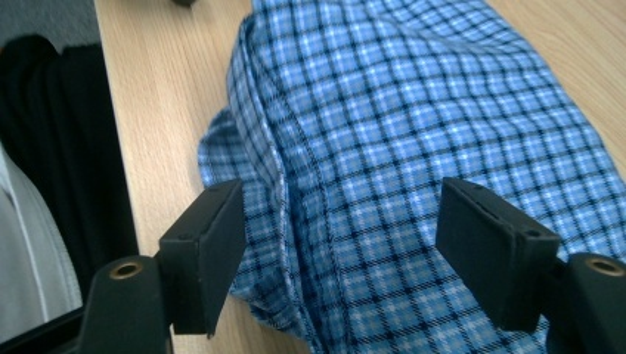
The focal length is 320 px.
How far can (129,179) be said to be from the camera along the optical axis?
0.483 feet

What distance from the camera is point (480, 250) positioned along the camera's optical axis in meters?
0.073

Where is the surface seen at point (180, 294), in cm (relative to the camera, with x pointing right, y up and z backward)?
(-2.7, -2.4, -6.5)

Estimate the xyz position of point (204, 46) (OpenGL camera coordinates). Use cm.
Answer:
(-6.2, 7.6, -18.5)

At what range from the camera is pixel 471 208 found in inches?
3.01

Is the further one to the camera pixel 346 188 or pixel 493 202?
pixel 346 188

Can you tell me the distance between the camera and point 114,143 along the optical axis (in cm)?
22.3

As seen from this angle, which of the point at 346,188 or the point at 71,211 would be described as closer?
the point at 346,188

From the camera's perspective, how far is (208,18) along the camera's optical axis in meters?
0.194

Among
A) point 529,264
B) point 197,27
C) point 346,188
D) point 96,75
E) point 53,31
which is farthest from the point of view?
point 53,31

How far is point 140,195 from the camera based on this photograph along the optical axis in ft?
0.475

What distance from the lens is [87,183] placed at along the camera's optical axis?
20.7cm

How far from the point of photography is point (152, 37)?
183 millimetres

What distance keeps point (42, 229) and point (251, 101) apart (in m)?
0.150

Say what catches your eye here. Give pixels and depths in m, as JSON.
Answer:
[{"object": "cloth", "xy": [414, 170], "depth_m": 0.125}]

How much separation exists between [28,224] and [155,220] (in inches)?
3.68

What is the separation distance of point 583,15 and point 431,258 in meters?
0.245

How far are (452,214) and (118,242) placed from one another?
197 millimetres
